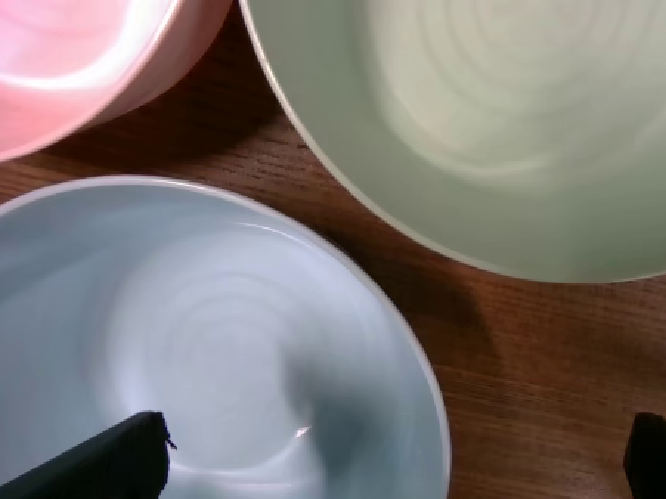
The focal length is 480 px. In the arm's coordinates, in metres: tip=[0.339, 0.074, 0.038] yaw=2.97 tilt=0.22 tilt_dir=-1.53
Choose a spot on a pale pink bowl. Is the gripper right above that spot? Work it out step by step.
Pale pink bowl: pixel (42, 65)
Where the gripper would land: (399, 388)
Error right in the image ≈ -0.097 m
Error up in the image ≈ 0.076 m
Image right, in the arm's axes = (cos(yaw), sin(yaw)) = (cos(2.97), sin(2.97)) = (-0.985, 0.171)
Image up, in the arm's axes = (-sin(yaw), cos(yaw)) = (-0.171, -0.985)
Move = error right × image right + error up × image up = -0.097 × (-0.985, 0.171) + 0.076 × (-0.171, -0.985) = (0.083, -0.091) m
Goal = tip + move = (0.339, 0.074) + (0.083, -0.091) = (0.422, -0.017) m
Length of the move = √(0.083² + (-0.091)²) = 0.123 m
Lined up (within 0.02 m)? 0.123 ≥ 0.02, so no
